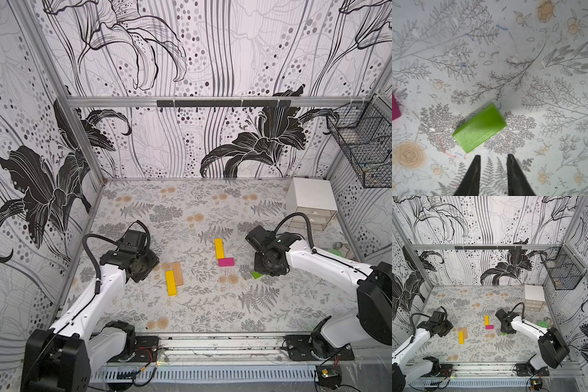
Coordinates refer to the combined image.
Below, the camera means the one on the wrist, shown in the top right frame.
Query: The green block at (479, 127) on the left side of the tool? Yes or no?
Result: Yes.
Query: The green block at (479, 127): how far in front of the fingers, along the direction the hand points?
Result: Around 0.039 meters to go.
